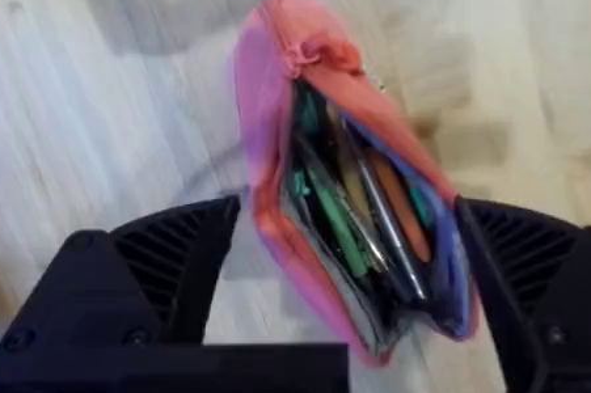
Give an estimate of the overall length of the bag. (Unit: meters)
0.215 m
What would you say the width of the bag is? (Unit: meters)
0.097 m
